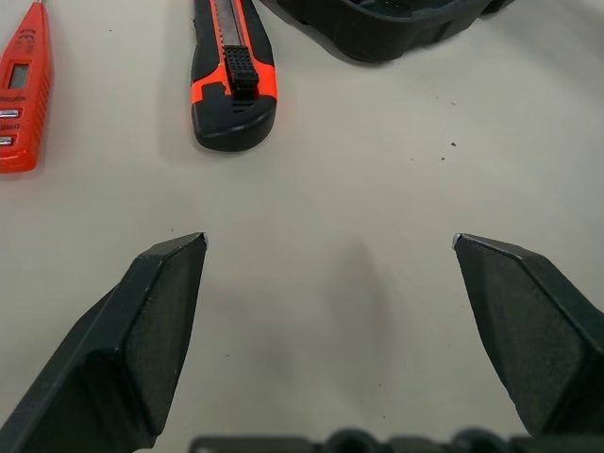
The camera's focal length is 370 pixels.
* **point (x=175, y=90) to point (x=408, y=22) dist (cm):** 11.4
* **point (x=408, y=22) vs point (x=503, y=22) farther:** point (x=503, y=22)
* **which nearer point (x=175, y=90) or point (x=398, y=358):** point (x=398, y=358)
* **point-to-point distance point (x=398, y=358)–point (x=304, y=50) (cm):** 15.1
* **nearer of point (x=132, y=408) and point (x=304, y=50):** point (x=132, y=408)
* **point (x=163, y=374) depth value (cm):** 7.2
